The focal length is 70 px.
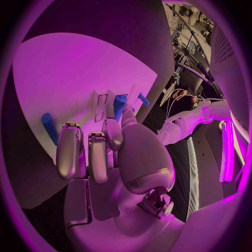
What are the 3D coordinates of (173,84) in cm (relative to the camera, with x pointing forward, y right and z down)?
(115.2, 102.5, -67.7)

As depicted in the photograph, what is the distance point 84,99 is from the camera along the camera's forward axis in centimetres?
10.4

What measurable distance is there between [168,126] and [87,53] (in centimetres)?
36.9

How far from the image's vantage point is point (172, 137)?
0.293 meters

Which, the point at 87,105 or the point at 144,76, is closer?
the point at 87,105

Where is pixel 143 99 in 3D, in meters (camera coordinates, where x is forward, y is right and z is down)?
(0.230, 0.066, -0.072)

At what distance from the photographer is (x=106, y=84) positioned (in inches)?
4.76

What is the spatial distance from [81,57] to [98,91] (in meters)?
0.055

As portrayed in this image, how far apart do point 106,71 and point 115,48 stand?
0.032 metres

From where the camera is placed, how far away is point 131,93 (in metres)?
0.198

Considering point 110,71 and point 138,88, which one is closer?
point 110,71

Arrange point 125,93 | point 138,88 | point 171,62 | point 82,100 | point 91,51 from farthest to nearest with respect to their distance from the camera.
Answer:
point 171,62
point 138,88
point 125,93
point 82,100
point 91,51

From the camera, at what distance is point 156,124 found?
5.452 ft

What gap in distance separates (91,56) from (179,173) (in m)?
1.988

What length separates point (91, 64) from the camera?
0.252 feet

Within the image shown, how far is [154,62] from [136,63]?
103 mm

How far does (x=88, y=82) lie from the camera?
0.298ft

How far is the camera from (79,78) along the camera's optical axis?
3.05 inches

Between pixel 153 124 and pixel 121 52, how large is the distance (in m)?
1.656

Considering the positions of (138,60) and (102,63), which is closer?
(102,63)

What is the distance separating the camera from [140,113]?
0.469 meters

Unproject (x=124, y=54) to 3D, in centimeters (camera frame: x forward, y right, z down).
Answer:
(10.2, 0.1, -10.2)

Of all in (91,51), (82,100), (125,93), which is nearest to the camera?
(91,51)
